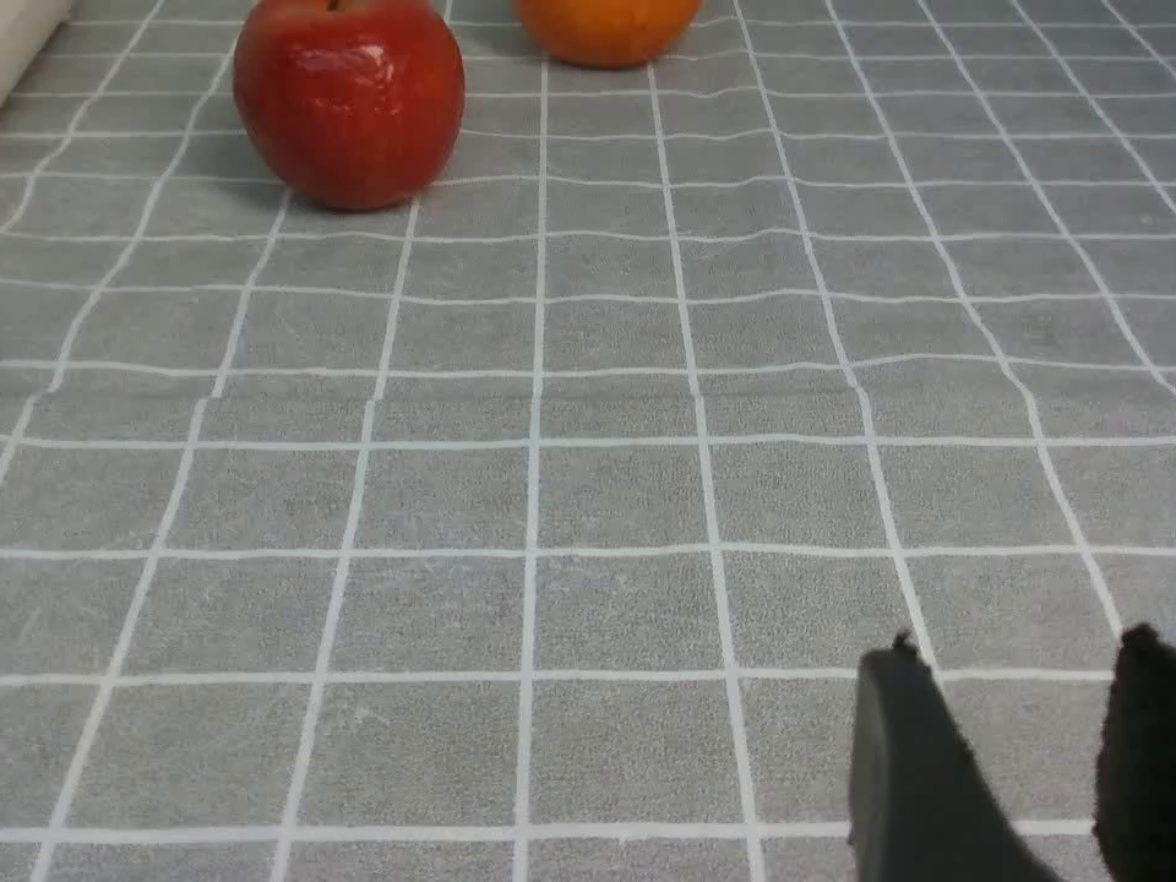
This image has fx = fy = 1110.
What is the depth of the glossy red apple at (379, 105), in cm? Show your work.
Actual size ~ 8.2 cm
Endpoints: (235, 105), (464, 105)
Size in pixels = 464 - 235 = 229 px
Depth = focal length * actual size / size in pixels = 1110 * 8.2 / 229 = 39.7 cm
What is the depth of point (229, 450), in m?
0.328
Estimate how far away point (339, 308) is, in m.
0.383
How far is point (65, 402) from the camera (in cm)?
34.2
